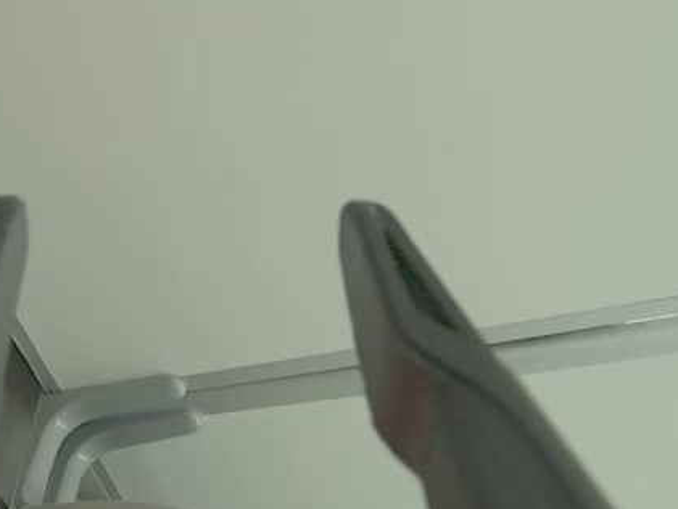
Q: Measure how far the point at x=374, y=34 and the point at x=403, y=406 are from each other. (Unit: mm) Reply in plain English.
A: The point at x=374, y=34 and the point at x=403, y=406 sit about 641 mm from each other.
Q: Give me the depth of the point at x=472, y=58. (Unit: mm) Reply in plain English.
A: The image puts the point at x=472, y=58 at a depth of 719 mm.
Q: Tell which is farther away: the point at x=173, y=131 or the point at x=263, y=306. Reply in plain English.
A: Between the point at x=173, y=131 and the point at x=263, y=306, the object deeper in the scene is the point at x=263, y=306.
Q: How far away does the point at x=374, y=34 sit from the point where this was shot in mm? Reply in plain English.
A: The camera is separated from the point at x=374, y=34 by 694 mm.
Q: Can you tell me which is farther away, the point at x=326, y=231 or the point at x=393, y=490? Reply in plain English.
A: Of the point at x=326, y=231 and the point at x=393, y=490, the one with the larger depth is the point at x=393, y=490.
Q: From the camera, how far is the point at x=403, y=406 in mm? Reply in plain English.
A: Seen from the camera, the point at x=403, y=406 lies at a depth of 88 mm.
